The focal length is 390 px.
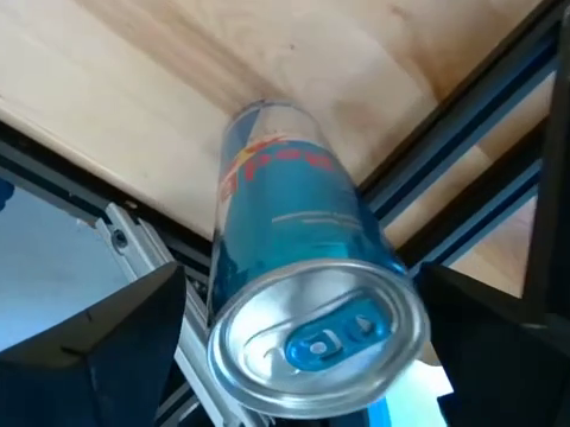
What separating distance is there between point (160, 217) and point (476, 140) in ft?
0.59

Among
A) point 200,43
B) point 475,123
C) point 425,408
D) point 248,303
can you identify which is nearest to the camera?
point 248,303

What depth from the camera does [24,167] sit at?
20.0 cm

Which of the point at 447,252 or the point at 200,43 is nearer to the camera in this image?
the point at 200,43

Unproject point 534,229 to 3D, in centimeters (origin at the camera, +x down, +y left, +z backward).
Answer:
(0.5, -7.9, -12.5)

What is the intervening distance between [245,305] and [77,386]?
34 millimetres

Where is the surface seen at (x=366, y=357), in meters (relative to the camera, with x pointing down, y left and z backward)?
(0.033, -0.019, -0.089)

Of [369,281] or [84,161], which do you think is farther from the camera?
[84,161]

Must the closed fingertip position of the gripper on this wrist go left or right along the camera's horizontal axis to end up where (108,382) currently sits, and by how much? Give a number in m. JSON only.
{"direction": "left", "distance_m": 0.035}

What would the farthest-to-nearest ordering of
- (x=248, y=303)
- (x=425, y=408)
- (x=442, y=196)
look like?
(x=425, y=408)
(x=442, y=196)
(x=248, y=303)

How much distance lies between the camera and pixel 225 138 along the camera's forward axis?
0.19 metres

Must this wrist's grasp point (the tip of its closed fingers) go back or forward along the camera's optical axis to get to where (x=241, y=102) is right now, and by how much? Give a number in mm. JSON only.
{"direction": "forward", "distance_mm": 86}

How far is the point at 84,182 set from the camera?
20.8 cm

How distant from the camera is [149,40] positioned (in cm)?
17.5

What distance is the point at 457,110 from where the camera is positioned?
0.20 meters

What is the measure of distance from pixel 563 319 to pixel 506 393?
0.058 ft

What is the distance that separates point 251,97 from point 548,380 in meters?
0.17

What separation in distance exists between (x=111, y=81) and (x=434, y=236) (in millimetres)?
202

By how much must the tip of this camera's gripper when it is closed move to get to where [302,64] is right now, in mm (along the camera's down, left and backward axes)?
(-91, -2, -79)

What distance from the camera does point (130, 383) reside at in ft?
0.22

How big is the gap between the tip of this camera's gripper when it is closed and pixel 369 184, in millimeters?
127

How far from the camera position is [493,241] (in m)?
0.25

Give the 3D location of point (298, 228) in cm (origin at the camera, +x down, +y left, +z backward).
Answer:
(0.3, -0.3, -8.8)

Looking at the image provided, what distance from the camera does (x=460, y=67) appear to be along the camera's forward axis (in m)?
0.20

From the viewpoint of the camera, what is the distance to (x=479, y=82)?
194mm

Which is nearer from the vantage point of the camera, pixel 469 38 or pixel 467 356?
pixel 467 356

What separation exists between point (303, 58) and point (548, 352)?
0.526 ft
